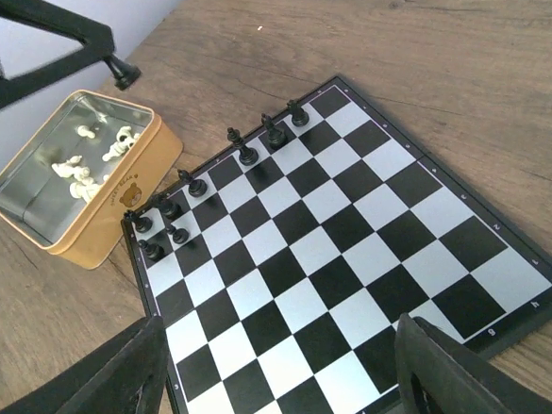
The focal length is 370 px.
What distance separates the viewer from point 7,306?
0.415 m

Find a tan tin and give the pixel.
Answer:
[125, 192]

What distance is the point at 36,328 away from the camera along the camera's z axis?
1.256ft

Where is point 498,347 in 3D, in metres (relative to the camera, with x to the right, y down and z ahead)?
(0.136, 0.086, 0.223)

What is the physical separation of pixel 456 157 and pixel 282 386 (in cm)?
23.0

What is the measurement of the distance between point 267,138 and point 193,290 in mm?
160

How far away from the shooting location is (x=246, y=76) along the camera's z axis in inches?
18.20

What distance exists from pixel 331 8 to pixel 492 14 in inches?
7.42

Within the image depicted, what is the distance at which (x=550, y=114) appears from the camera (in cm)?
29.9

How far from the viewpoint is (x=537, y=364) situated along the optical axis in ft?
0.736

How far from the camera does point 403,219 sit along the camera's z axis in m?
0.282

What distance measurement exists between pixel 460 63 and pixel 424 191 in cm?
15.9

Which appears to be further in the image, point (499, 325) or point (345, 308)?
point (345, 308)

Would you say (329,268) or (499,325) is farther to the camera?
(329,268)

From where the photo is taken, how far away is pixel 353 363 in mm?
245

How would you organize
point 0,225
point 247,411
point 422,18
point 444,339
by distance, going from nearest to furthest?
1. point 444,339
2. point 247,411
3. point 422,18
4. point 0,225

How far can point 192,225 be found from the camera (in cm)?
35.4

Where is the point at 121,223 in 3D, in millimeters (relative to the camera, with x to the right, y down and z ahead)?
(-166, 17, 392)
